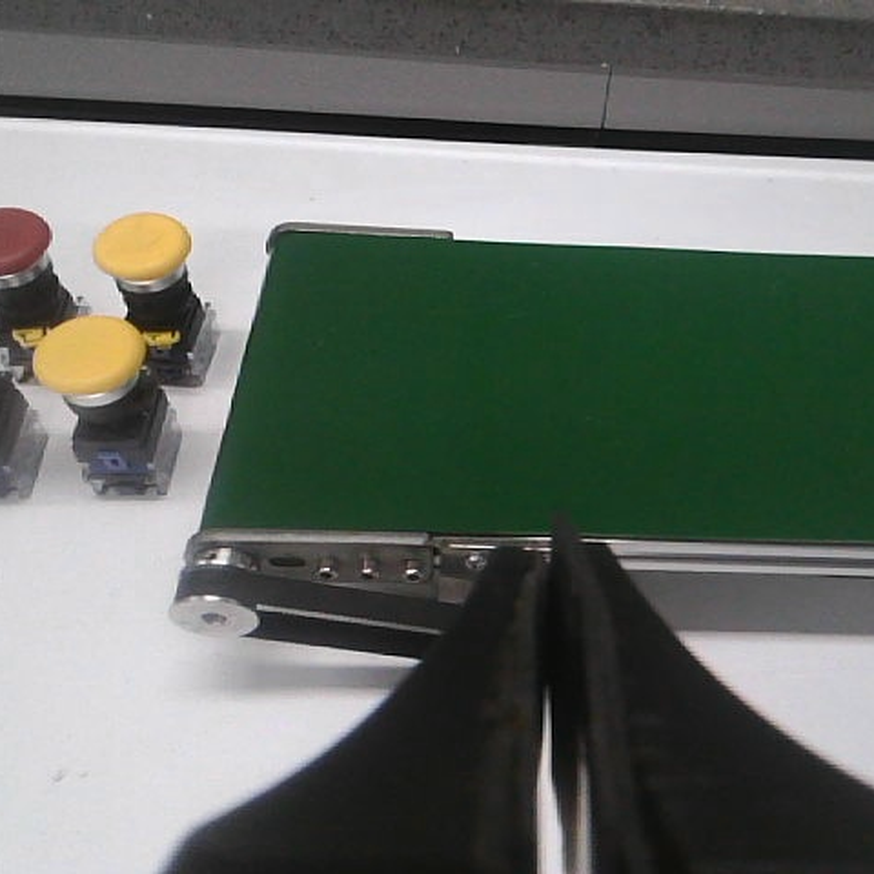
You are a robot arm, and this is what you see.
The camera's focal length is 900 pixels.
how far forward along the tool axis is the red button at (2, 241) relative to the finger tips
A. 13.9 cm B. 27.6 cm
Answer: B
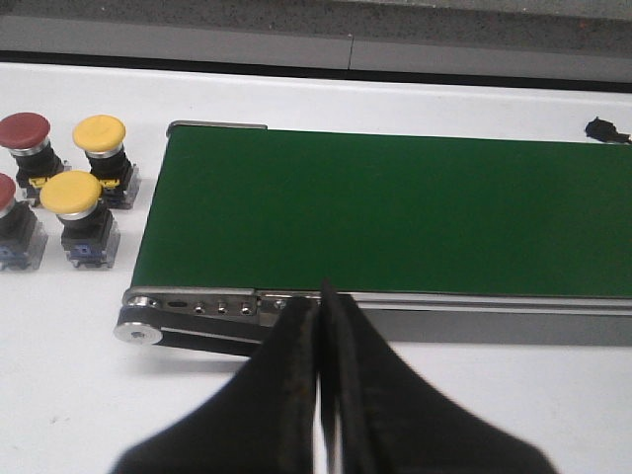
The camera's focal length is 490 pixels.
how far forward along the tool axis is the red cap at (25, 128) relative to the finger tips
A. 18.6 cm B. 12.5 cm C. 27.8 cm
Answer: C
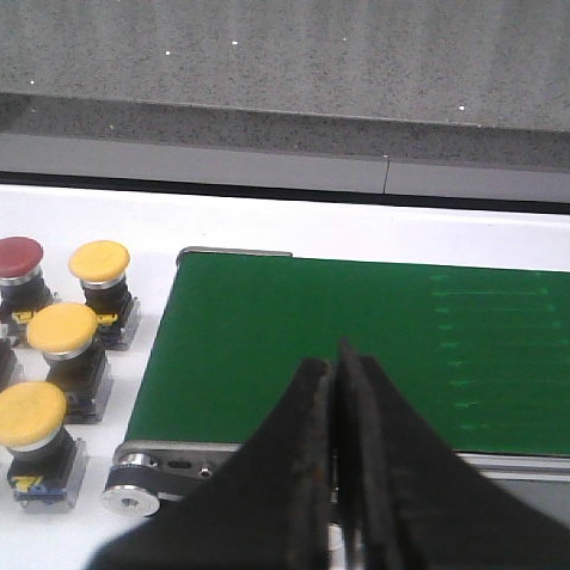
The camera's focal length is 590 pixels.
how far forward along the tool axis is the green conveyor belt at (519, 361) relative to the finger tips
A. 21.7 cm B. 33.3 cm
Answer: A
